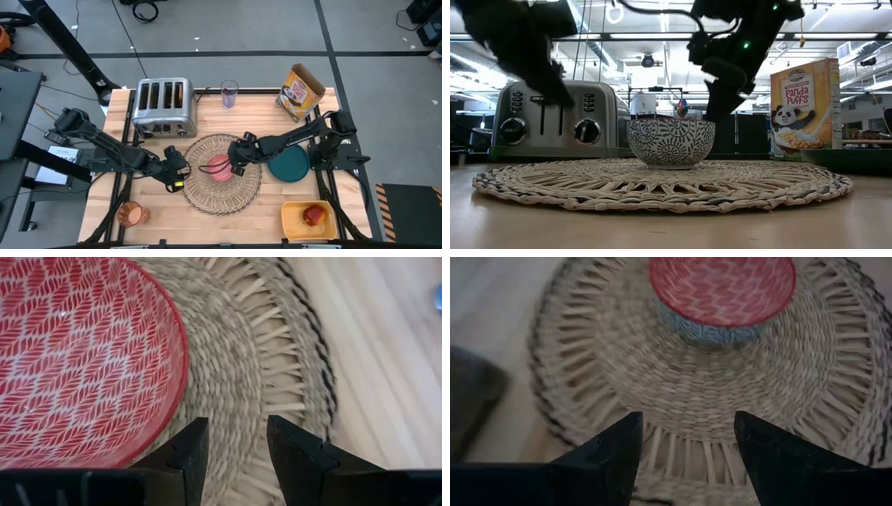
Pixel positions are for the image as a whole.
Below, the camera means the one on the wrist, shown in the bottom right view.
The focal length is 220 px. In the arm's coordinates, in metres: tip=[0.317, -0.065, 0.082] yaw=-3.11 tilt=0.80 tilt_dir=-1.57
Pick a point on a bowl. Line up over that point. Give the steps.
Bowl: at (722, 288)
Spot straight below the gripper: (682, 450)
Error right in the image ~ 0.031 m
Error up in the image ~ 0.118 m
Image right, in the arm's axes = (cos(yaw), sin(yaw)) = (cos(-3.11), sin(-3.11)) = (-1.000, -0.032)
Image up, in the arm's axes = (-sin(yaw), cos(yaw)) = (0.032, -1.000)
Move = error right * image right + error up * image up = 0.031 * (-1.000, -0.032) + 0.118 * (0.032, -1.000) = (-0.027, -0.119) m
New position = tip + move = (0.317, -0.065) + (-0.027, -0.119) = (0.290, -0.184) m
Distance to move = sqrt((-0.027)**2 + (-0.119)**2) = 0.122 m
Lined up already (within 0.02 m)? 0.122 >= 0.02, so no
